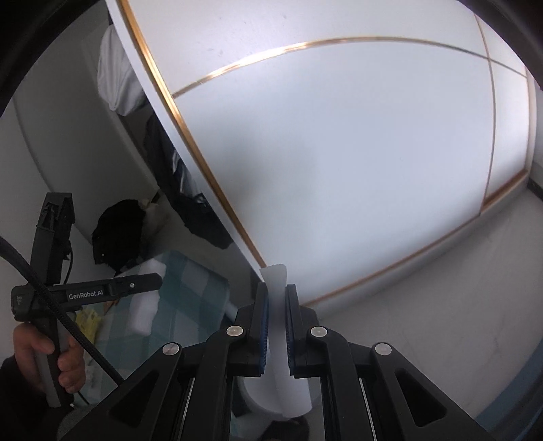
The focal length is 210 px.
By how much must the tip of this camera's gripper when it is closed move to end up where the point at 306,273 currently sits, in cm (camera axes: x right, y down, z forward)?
(6.6, 4.8, 33.9)

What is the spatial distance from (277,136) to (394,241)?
0.383 m

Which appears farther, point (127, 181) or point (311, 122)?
point (127, 181)

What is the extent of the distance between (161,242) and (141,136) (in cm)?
157.4

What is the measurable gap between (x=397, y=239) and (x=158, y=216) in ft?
5.663

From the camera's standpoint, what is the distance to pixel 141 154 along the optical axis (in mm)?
2065

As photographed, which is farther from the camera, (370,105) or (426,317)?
(426,317)

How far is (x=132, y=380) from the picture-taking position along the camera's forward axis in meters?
0.043

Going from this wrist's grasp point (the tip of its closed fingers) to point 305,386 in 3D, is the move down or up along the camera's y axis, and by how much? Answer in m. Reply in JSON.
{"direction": "down", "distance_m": 0.055}

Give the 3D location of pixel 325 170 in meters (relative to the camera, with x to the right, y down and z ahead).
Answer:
(0.078, -0.106, 0.322)

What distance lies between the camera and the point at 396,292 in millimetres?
597

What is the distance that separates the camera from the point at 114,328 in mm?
313

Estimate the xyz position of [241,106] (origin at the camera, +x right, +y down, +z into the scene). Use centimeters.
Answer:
(-4.8, -17.3, 23.8)

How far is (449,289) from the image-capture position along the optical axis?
51.1 centimetres

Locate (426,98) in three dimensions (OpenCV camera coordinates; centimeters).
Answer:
(28.0, -25.9, 25.1)

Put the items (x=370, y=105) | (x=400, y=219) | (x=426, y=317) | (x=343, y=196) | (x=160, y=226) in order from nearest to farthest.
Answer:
(x=370, y=105) < (x=343, y=196) < (x=400, y=219) < (x=426, y=317) < (x=160, y=226)

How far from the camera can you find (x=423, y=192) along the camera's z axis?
388 mm

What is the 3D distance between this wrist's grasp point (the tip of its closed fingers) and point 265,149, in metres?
0.224

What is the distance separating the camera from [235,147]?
0.894ft

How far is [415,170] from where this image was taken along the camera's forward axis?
0.348 metres

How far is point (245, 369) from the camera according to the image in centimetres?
6.3

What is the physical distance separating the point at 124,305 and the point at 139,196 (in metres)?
2.127

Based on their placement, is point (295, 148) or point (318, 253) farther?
point (318, 253)

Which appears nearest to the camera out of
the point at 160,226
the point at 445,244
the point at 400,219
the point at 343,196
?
the point at 343,196

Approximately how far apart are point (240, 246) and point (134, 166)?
2.487m

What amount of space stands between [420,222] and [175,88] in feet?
1.919

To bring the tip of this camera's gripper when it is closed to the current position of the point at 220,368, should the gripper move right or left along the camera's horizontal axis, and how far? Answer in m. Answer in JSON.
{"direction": "left", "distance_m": 0.019}
